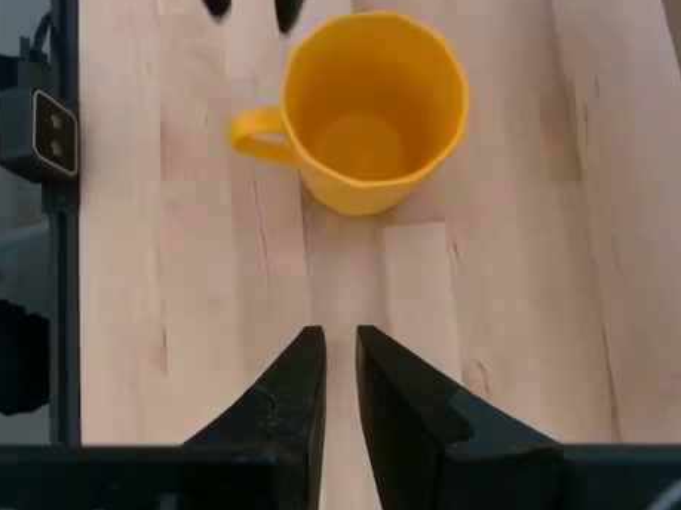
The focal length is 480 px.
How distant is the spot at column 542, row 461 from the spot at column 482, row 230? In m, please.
roughly 0.293 metres
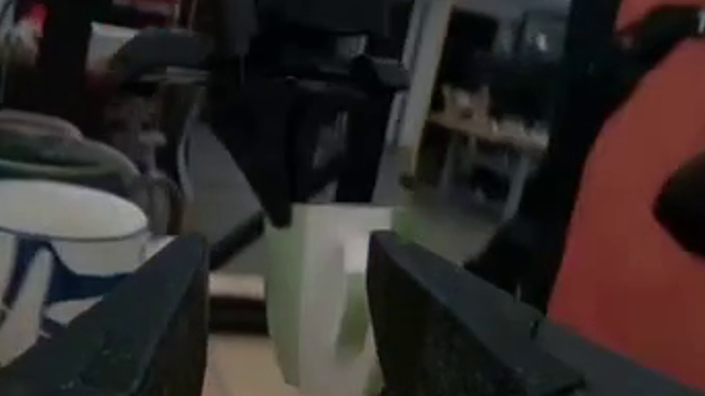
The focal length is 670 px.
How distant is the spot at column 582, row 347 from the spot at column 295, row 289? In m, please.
roughly 0.322 metres
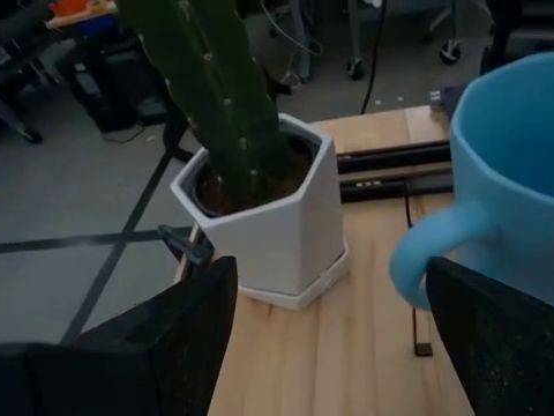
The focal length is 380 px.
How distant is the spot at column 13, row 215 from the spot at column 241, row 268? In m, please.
roughly 2.541 metres
